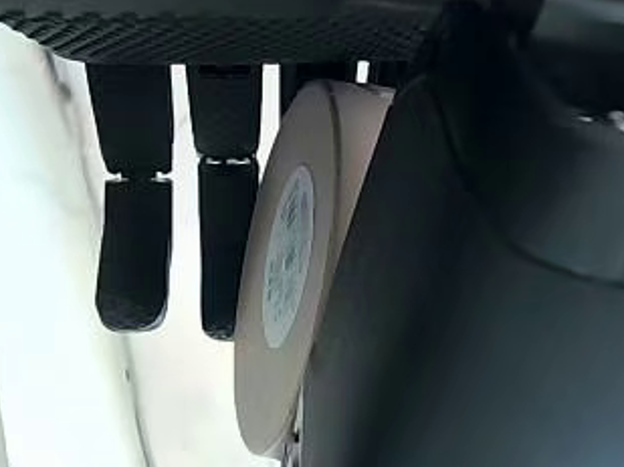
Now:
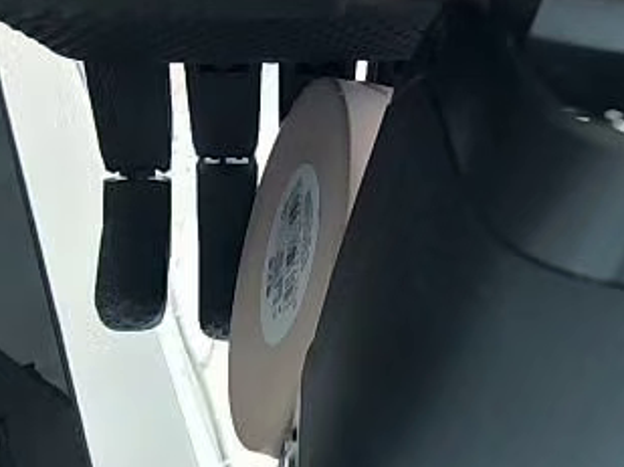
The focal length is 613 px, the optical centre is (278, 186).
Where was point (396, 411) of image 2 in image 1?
on the gripper
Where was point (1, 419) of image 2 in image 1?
out of view
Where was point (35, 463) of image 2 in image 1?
out of view
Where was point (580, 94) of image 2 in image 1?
on the gripper
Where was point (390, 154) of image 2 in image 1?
on the gripper
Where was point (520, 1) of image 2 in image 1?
on the gripper
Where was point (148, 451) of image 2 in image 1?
out of view
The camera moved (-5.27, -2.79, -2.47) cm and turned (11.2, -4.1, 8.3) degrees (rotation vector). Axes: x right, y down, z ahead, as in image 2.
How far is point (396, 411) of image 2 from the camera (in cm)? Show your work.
In image 1: it moves with the camera, so can't triangulate
Depth ~ 6.3 cm
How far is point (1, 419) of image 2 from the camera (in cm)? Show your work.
In image 1: out of view, so can't triangulate
Depth ~ 28.5 cm
